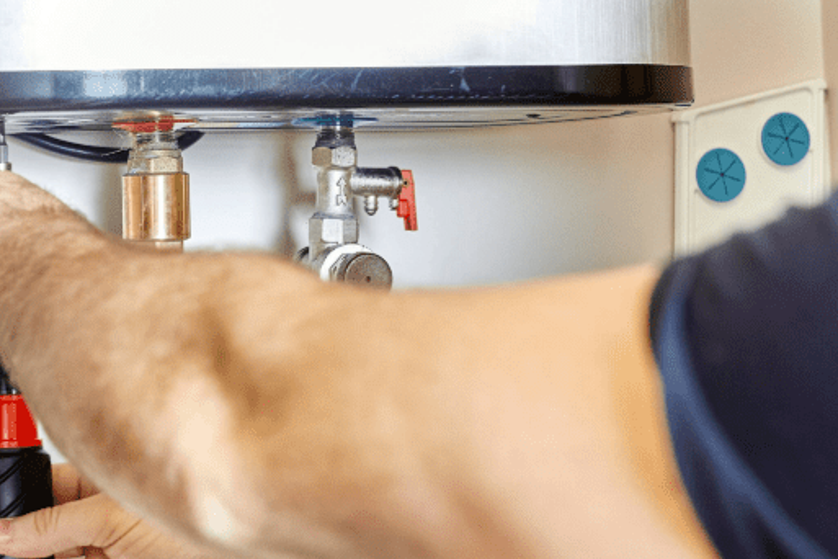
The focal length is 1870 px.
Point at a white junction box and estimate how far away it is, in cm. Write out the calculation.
Position in the image: (748, 162)
Endpoints: (677, 219), (825, 100)
Size in the image = sqrt((825 - 677)^2 + (219 - 100)^2) = 190 px
Real size ≈ 12.4 cm
Depth = focal length * real size / size in the image = 1870 * 12.4 / 190 = 122.0 cm
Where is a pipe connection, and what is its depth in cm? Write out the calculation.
Position in the image: (342, 210)
Endpoints: (350, 280), (352, 129)
Size in the image = sqrt((352 - 350)^2 + (280 - 129)^2) = 151 px
Real size ≈ 8.4 cm
Depth = focal length * real size / size in the image = 1870 * 8.4 / 151 = 104.0 cm
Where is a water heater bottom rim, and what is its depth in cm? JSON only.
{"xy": [250, 97], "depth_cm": 89.2}
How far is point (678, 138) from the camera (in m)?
1.240
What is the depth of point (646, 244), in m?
1.230
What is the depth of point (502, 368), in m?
0.642
